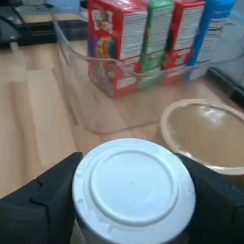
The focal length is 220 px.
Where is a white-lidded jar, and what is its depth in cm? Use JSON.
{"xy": [133, 193], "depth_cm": 7.8}
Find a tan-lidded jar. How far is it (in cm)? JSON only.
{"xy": [212, 139], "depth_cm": 12.0}
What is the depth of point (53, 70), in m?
0.378
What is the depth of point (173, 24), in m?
0.291
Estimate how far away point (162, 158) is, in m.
0.088
